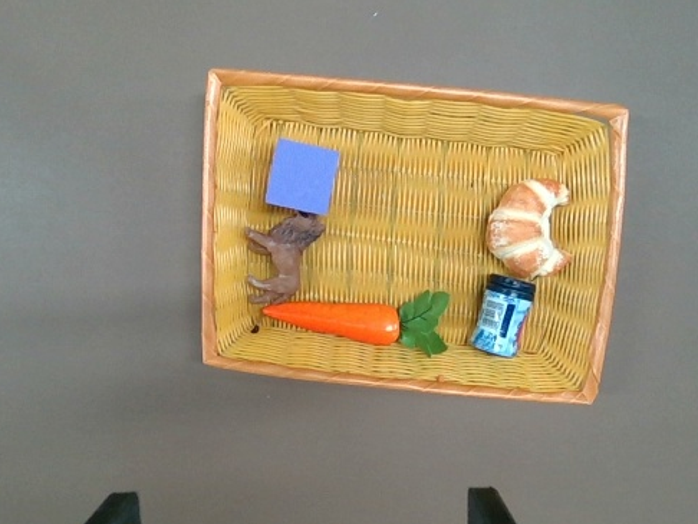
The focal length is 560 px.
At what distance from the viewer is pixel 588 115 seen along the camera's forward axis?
0.52 metres

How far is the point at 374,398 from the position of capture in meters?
0.61

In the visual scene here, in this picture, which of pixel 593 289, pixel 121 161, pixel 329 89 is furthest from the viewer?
pixel 121 161

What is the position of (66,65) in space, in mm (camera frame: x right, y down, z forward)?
(-294, -205, 586)

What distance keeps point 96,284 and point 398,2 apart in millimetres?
435

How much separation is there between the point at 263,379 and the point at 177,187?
22.7cm

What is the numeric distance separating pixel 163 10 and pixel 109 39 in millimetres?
63

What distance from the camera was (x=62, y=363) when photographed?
23.88 inches

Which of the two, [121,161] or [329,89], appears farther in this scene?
[121,161]

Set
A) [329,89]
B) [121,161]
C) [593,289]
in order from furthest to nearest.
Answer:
[121,161], [593,289], [329,89]

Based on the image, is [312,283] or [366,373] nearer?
[366,373]

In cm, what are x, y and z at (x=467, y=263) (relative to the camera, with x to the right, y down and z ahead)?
(12.6, 0.2, 59.2)

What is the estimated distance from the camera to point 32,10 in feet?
1.91

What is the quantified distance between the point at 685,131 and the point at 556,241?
0.581 ft

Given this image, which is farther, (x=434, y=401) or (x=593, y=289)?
(x=434, y=401)

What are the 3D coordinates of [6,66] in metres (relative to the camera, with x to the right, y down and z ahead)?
(-0.359, -0.204, 0.586)

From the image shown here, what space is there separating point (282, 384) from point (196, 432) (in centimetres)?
11.3

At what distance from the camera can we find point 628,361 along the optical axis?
1.975 feet

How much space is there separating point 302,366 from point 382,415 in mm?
120

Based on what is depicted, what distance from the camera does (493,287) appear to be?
1.848 feet

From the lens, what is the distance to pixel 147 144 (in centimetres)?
59.0

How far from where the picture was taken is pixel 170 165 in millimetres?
591

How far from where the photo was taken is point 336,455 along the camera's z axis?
0.61 m
